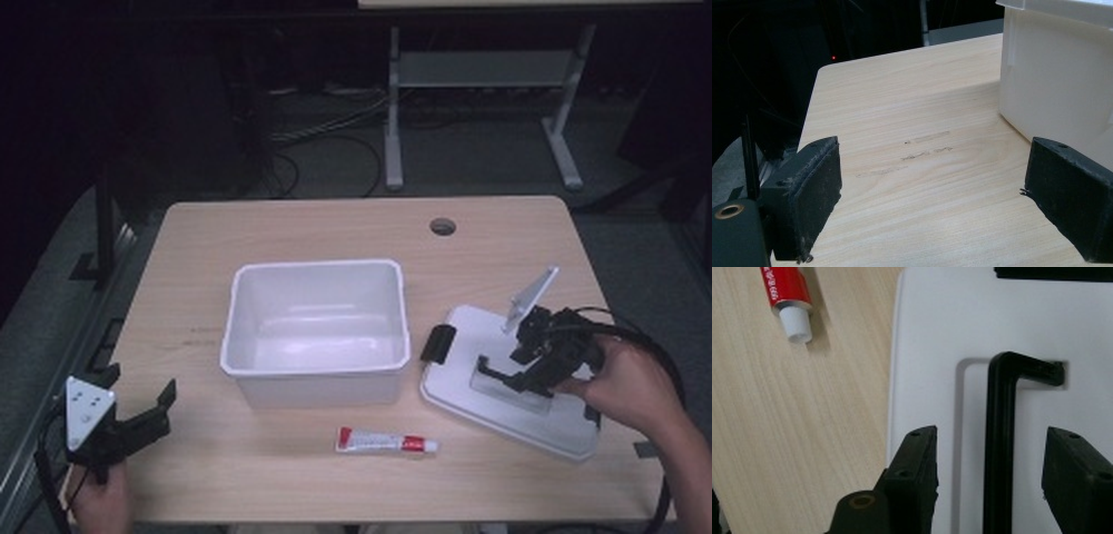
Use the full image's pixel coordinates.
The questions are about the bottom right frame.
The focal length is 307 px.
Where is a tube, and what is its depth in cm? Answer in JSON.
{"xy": [783, 285], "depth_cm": 17.1}
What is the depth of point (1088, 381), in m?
0.16
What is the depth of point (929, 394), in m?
0.16
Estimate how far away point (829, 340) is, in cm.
18.9
